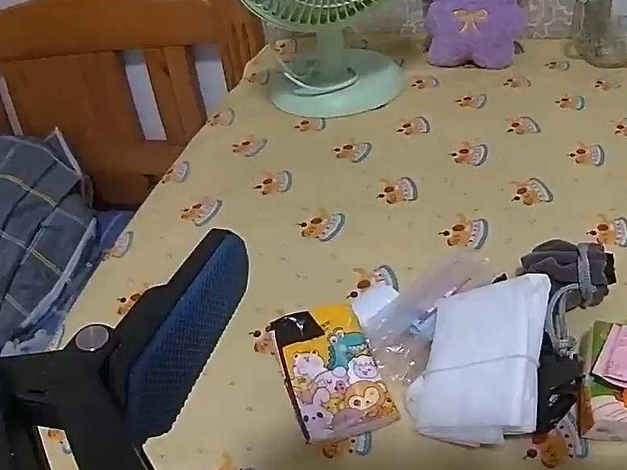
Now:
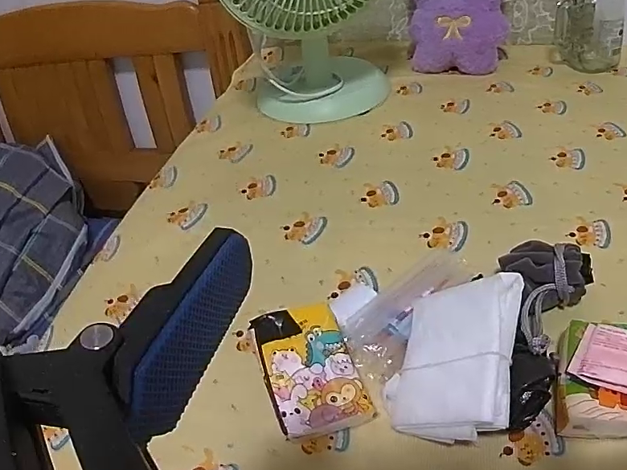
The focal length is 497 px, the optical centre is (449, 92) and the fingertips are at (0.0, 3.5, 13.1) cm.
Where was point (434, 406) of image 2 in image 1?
[459, 409]
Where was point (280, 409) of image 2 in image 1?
[302, 413]
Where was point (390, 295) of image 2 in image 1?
[411, 295]
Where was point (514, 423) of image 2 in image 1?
[540, 427]
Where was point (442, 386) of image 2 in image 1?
[467, 388]
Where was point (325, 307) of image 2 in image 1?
[346, 307]
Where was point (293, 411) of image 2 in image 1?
[315, 415]
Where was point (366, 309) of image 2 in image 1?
[388, 309]
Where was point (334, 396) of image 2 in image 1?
[357, 399]
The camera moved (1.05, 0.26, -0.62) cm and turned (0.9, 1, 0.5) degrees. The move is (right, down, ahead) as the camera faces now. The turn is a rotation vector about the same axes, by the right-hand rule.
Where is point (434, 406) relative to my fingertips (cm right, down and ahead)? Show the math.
In image 1: (459, 409)
Lens distortion: too large to triangulate
Estimated depth ≈ 21.1 cm
Right of the camera ≈ -0.8 cm
Down from the camera ≈ 15.6 cm
From the fingertips = (right, down, depth) - fingertips = (-0.8, 15.6, 21.1) - (0.0, 3.5, 13.1) = (-0.8, 12.1, 8.0) cm
Between the fingers? no
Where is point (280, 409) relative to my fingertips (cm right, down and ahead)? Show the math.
In image 1: (302, 413)
Lens distortion: too large to triangulate
Estimated depth ≈ 20.7 cm
Right of the camera ≈ -8.7 cm
Down from the camera ≈ 16.3 cm
From the fingertips = (right, down, depth) - fingertips = (-8.7, 16.3, 20.7) - (0.0, 3.5, 13.1) = (-8.7, 12.8, 7.6) cm
Between the fingers? no
